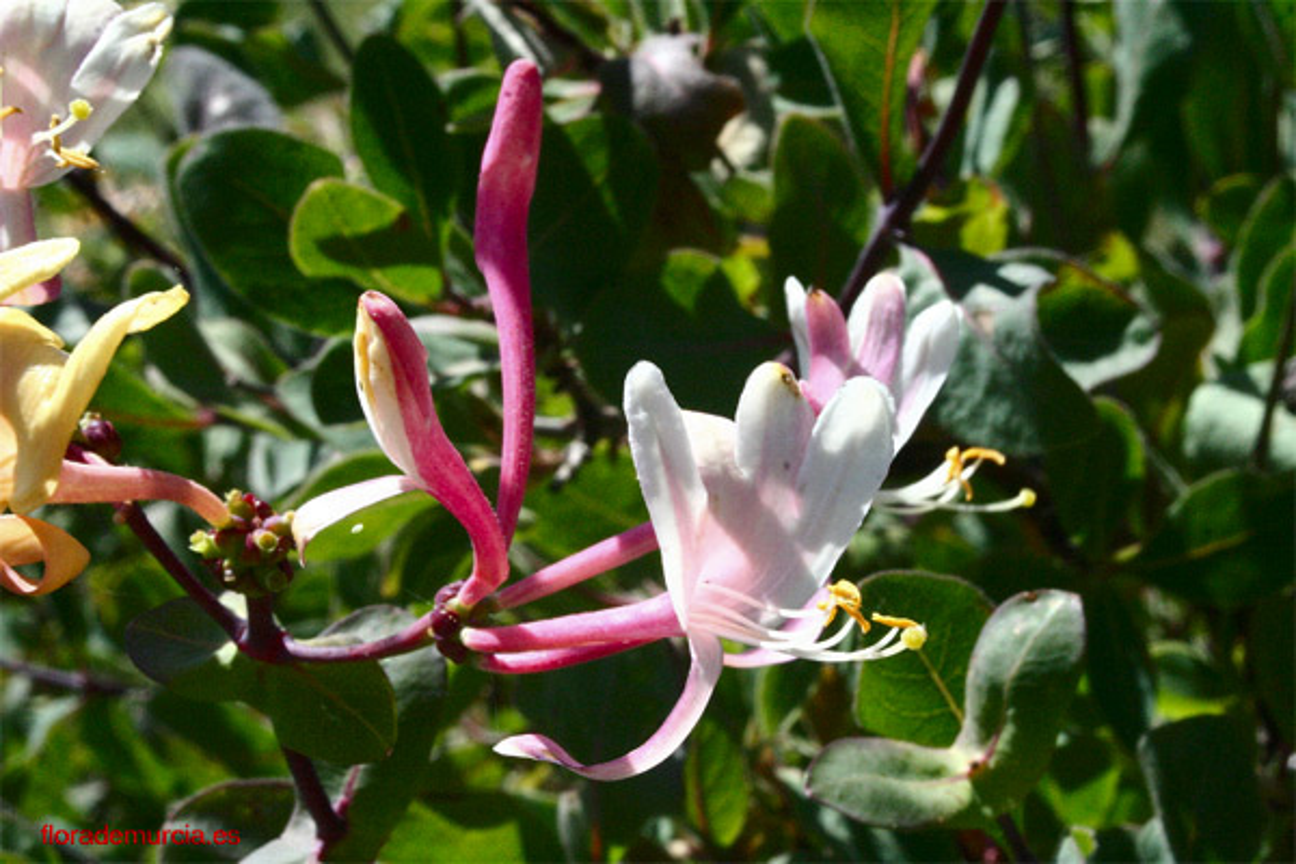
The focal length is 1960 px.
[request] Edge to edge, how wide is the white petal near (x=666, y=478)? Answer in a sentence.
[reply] The physical width of the white petal near (x=666, y=478) comes out to 0.4 cm.
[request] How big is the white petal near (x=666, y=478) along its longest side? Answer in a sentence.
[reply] The longest measurement of the white petal near (x=666, y=478) is around 1.8 cm.
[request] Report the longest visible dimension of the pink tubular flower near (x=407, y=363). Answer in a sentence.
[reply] From one end to the other, the pink tubular flower near (x=407, y=363) is roughly 3.9 cm.
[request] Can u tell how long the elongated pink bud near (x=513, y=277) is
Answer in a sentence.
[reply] Based on the photo, the length of the elongated pink bud near (x=513, y=277) is estimated at 4.2 cm.
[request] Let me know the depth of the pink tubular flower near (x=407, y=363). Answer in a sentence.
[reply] The distance between the lens and the pink tubular flower near (x=407, y=363) is 13.8 cm.
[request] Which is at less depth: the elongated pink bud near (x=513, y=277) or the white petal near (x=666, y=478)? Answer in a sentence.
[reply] In this photo, of the elongated pink bud near (x=513, y=277) and the white petal near (x=666, y=478), the one closer to the camera is the white petal.
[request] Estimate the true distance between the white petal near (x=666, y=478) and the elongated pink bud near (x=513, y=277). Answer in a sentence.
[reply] As the crow flies, the white petal near (x=666, y=478) to the elongated pink bud near (x=513, y=277) is 2.8 cm.
